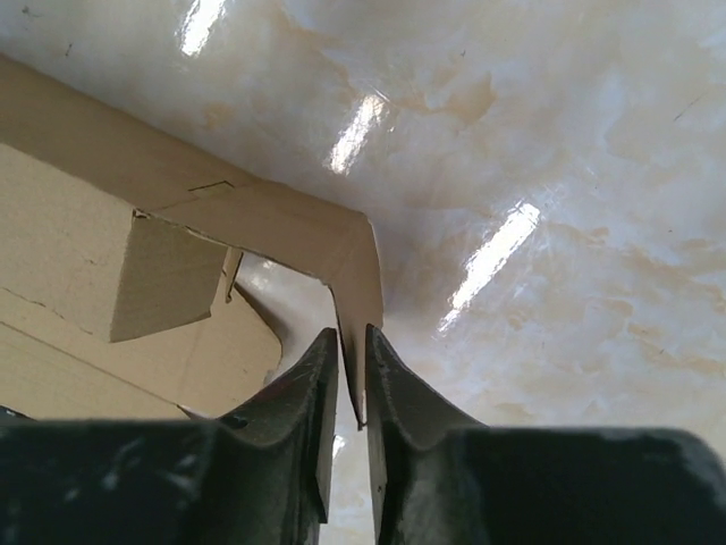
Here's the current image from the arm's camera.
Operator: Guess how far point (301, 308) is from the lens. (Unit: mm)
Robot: 222 mm
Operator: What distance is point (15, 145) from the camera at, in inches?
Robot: 4.8 in
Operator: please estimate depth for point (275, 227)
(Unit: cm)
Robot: 14.6 cm
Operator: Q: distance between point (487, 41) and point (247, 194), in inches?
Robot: 4.4 in
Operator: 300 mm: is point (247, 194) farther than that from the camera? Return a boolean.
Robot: false
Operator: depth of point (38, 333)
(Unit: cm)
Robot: 24.9 cm
